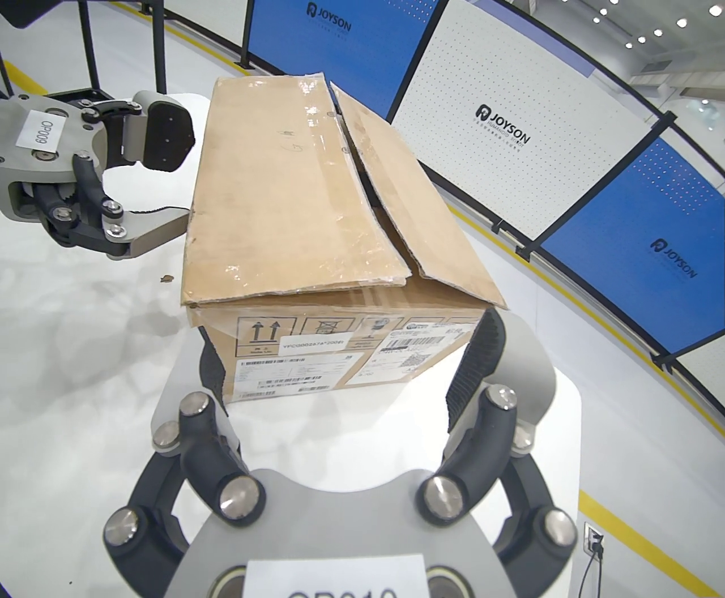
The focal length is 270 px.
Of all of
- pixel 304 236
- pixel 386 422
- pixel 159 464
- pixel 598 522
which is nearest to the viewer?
pixel 159 464

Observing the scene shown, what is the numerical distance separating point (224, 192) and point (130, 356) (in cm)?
20.5

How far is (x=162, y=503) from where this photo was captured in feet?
0.240

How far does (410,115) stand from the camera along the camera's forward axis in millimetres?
2089

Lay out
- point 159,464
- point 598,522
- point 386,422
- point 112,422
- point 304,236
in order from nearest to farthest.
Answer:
point 159,464 < point 304,236 < point 112,422 < point 386,422 < point 598,522

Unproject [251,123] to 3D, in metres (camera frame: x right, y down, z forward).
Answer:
(-0.082, -0.136, 0.209)

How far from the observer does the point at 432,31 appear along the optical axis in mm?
1700

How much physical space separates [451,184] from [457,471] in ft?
8.218

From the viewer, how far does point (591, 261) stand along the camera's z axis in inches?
80.18

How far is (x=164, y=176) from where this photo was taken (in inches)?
15.88

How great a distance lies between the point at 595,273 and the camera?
206.8 centimetres

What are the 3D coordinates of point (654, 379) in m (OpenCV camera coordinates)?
(2.268, 0.615, 1.915)

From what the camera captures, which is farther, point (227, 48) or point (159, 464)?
point (227, 48)

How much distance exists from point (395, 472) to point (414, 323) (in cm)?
17.9

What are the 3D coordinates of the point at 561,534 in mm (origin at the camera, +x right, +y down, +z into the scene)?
(51, 59, 64)

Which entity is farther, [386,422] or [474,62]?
[474,62]

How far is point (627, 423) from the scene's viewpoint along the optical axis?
4.993 ft

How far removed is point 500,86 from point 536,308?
1517mm

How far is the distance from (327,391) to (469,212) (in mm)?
2309

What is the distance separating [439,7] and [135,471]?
8.358 ft

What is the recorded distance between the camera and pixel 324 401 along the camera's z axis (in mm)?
298

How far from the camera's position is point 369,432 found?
0.295 m
